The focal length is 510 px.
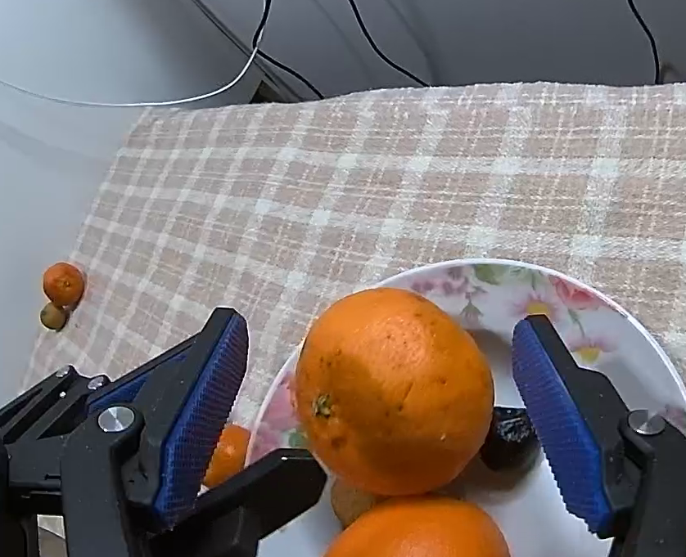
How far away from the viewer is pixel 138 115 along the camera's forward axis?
50.5 centimetres

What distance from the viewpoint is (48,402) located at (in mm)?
164

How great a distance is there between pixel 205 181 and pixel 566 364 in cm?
32.7

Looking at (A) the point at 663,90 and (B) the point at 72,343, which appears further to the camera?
(B) the point at 72,343

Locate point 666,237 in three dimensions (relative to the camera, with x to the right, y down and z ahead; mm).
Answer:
(132, -12, 176)

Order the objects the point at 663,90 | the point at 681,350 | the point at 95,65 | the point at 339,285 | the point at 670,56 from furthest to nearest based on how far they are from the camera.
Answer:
the point at 95,65
the point at 670,56
the point at 339,285
the point at 663,90
the point at 681,350

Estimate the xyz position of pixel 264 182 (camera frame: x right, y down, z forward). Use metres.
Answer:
(-0.052, -0.062, 0.326)

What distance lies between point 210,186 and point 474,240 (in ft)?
0.70

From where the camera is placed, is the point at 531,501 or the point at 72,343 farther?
the point at 72,343

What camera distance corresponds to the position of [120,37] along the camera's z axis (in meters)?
0.46

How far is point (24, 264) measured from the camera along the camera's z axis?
0.44m

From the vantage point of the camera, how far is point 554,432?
88 mm

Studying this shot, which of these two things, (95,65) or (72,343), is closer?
(72,343)

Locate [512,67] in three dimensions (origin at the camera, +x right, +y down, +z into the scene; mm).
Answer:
(165, -201, 439)

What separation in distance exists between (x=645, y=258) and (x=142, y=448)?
19.0cm

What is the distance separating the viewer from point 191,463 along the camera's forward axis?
0.282ft

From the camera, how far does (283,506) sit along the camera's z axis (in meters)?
0.11

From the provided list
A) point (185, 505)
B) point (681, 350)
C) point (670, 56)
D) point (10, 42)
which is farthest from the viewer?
point (10, 42)

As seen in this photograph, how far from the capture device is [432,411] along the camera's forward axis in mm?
139

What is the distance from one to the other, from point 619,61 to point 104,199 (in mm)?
506

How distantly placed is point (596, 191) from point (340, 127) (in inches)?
6.57

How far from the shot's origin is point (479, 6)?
1.246 feet

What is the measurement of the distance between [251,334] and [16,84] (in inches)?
14.01
